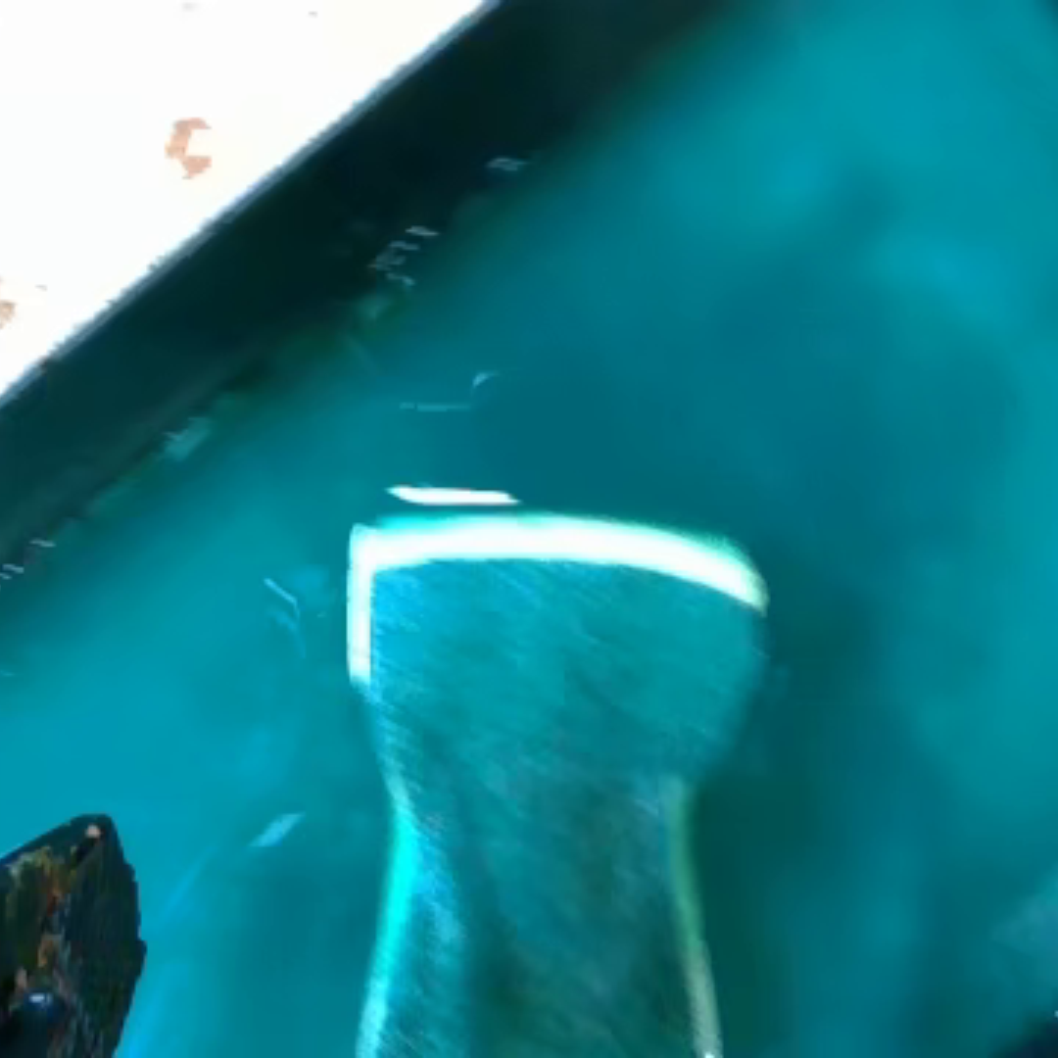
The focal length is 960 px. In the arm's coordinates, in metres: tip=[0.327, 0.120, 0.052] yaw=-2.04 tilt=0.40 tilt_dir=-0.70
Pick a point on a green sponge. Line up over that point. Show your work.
Green sponge: pixel (539, 733)
Going straight down, the gripper lands at: (574, 721)
Error right in the image: about -0.005 m
Error up in the image: about -0.001 m
Image right, in the arm's axes = (cos(yaw), sin(yaw)) = (cos(-2.04), sin(-2.04)) = (-0.452, -0.892)
Image up, in the arm's axes = (-sin(yaw), cos(yaw)) = (0.892, -0.452)
Move = error right * image right + error up * image up = -0.005 * (-0.452, -0.892) + (-0.001) * (0.892, -0.452) = (0.001, 0.005) m
Goal = tip + move = (0.327, 0.120) + (0.001, 0.005) = (0.328, 0.125) m
Length of the move = sqrt(0.001^2 + 0.005^2) = 0.005 m
Already lined up (within 0.02 m)? 0.005 < 0.02, so yes
